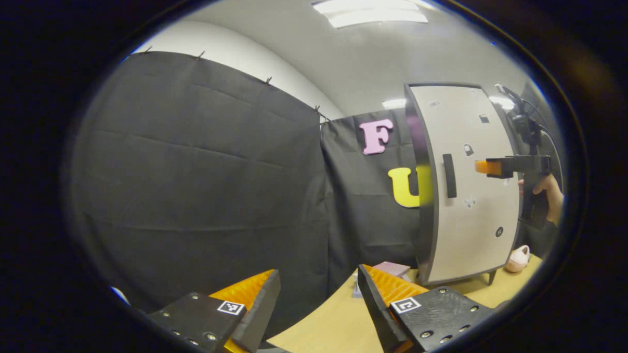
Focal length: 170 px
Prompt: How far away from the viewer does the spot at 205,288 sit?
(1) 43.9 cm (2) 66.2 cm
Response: 1

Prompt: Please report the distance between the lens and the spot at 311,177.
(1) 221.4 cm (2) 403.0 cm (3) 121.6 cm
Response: 3

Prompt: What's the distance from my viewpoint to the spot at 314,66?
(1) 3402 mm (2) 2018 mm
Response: 2

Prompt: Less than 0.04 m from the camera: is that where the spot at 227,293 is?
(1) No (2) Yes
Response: 1

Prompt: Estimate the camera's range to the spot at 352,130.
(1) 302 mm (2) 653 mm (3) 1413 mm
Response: 3

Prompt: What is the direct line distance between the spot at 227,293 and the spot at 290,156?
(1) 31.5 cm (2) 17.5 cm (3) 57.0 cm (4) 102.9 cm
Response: 4

